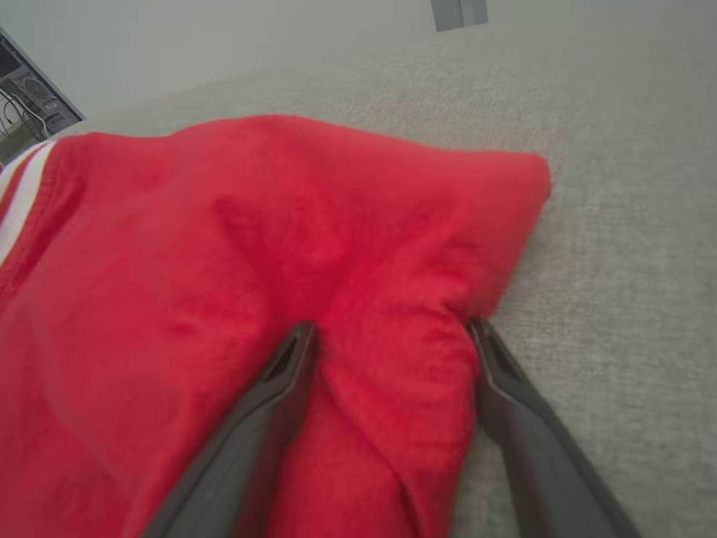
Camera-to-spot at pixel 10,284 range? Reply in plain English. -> I'd say 14.2 centimeters.
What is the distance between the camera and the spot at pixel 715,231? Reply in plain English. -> Its depth is about 8.4 centimeters.
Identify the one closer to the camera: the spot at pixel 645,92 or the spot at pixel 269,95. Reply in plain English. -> The nearer one is the spot at pixel 645,92.
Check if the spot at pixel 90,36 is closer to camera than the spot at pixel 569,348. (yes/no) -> No.
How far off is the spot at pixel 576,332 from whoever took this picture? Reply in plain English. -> It's 8.1 centimeters away.
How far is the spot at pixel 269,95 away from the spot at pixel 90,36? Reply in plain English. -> 77.6 centimeters or so.
